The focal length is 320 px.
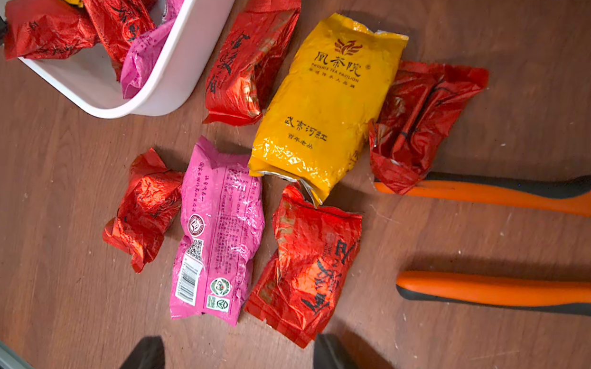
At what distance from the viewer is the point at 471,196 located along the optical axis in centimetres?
19.1

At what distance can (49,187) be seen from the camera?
0.301 m

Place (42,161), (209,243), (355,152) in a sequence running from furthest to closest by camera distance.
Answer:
(42,161) > (209,243) > (355,152)

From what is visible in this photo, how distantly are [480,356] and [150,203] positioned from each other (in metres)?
0.233

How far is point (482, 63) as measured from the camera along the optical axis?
206 mm

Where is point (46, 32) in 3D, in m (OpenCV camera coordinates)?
(-0.188, -0.108, 0.210)

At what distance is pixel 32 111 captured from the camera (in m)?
0.305

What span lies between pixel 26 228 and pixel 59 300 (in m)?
0.086

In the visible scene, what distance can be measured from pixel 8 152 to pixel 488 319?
1.520ft

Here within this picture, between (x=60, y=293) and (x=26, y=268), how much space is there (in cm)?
5.7

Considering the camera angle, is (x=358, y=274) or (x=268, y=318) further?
(x=358, y=274)

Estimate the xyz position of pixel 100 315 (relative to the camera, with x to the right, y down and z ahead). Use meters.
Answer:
(-0.190, 0.119, 0.287)

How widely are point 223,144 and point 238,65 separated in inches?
2.32

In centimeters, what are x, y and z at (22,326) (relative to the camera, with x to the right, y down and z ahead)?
(-30.9, 15.1, 31.7)

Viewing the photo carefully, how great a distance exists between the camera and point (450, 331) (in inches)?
8.40

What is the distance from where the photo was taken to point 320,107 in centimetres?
19.3

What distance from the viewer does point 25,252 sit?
31.3 cm

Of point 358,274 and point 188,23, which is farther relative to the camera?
point 358,274

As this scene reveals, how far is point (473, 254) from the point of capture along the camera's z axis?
0.210m

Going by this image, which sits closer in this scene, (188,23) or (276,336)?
(188,23)

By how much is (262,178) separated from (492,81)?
0.493 ft

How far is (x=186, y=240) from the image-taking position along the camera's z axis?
0.745 feet

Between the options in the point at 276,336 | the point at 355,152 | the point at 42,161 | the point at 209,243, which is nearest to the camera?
the point at 355,152
